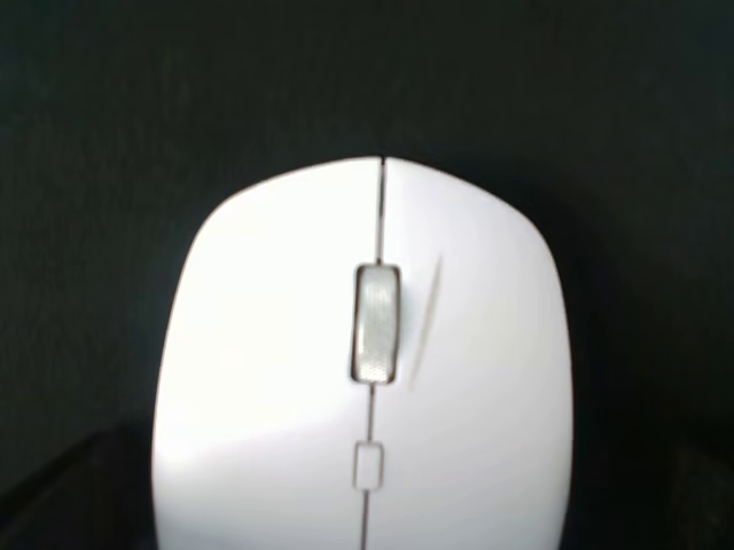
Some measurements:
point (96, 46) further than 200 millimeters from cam No
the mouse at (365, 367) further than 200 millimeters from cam No
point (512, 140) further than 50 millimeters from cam Yes
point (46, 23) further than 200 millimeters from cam No
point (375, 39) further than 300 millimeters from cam No
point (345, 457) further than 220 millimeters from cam No
